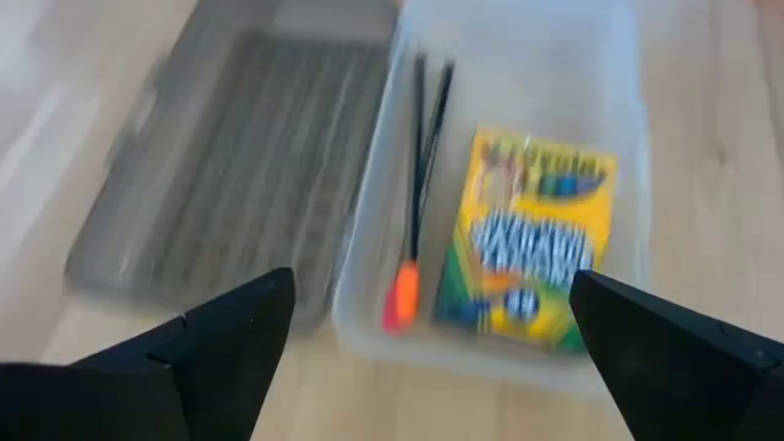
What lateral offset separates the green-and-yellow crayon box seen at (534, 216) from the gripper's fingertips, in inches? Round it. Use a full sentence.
With respect to the gripper tips, the lateral displacement of the green-and-yellow crayon box seen at (534, 216) is 2 in to the right.

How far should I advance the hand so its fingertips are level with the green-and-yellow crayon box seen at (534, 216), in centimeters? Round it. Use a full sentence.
Measured along the approach axis, the fingertips are short of the green-and-yellow crayon box seen at (534, 216) by 7 cm.

